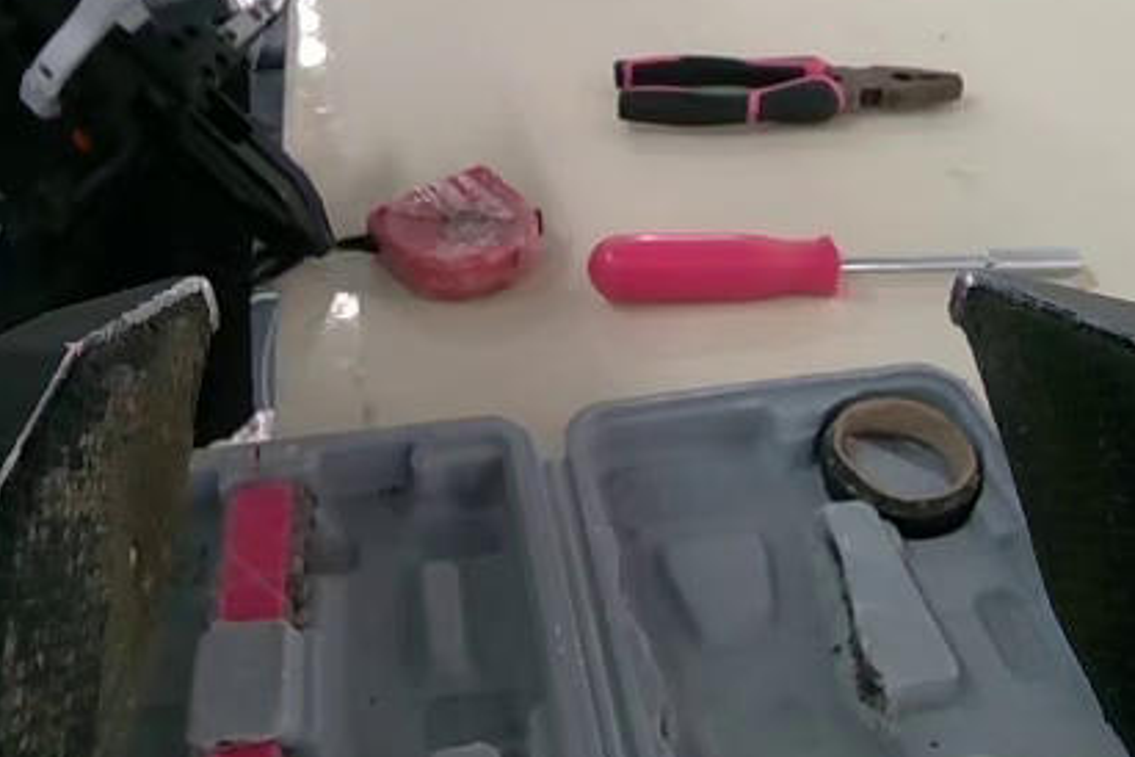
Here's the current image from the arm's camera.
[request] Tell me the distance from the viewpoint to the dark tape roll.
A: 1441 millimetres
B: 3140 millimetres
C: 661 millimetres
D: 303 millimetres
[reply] D: 303 millimetres
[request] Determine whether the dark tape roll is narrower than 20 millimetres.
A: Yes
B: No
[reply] B: No
